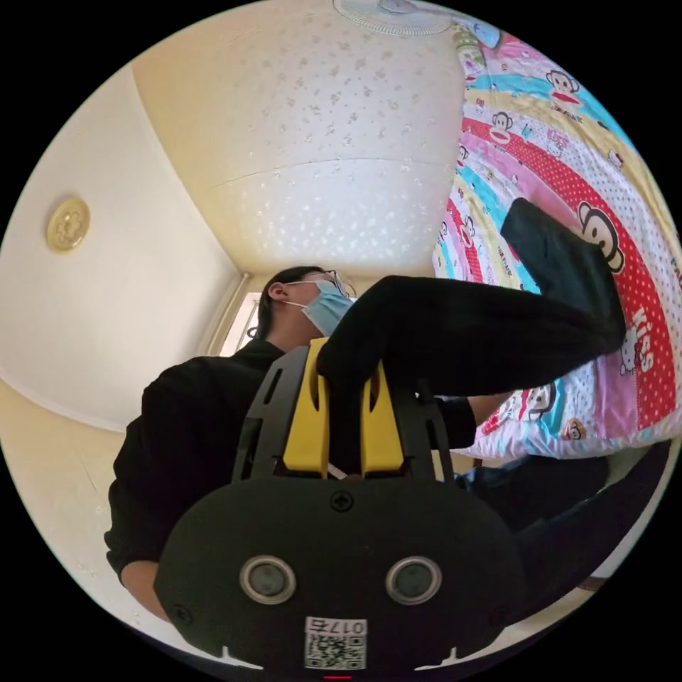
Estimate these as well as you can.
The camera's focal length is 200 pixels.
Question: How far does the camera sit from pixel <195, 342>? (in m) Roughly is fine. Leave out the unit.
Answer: 2.06

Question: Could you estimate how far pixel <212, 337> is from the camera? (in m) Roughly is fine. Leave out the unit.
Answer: 2.20

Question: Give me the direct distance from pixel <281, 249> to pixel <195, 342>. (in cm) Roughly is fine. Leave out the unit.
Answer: 153

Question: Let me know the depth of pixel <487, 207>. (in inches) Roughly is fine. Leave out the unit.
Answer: 25

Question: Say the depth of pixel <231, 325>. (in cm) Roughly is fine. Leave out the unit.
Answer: 232

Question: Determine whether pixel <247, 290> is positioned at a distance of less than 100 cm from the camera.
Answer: no

